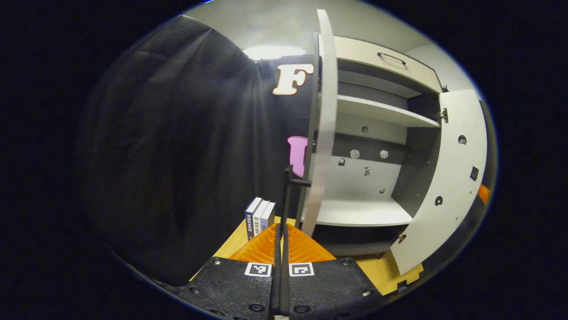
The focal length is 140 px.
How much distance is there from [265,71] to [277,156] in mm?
699

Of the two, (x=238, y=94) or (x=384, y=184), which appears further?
(x=238, y=94)

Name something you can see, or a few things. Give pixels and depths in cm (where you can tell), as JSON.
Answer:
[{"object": "white shoe cabinet", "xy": [368, 209], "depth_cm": 49.3}, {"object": "wooden floor", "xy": [381, 275]}]

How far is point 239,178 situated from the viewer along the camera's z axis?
2.953 ft

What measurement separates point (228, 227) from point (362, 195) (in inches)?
37.31

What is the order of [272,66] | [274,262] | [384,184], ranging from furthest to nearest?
[272,66]
[384,184]
[274,262]

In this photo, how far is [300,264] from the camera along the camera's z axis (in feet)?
0.202

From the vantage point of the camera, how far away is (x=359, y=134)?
58.4 cm

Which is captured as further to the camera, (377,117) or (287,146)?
(287,146)

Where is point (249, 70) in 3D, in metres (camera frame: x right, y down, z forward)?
(-0.258, -0.774, 0.831)

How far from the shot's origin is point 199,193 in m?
0.729

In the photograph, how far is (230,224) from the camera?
0.927 metres

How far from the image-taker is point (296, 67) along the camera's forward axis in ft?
2.513

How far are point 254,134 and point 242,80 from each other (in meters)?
0.484

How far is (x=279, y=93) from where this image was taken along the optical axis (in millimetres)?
832

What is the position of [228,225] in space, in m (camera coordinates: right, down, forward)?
(-0.417, 0.548, 0.920)

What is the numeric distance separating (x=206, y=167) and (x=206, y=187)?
0.145 meters

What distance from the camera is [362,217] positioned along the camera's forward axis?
17.56 inches
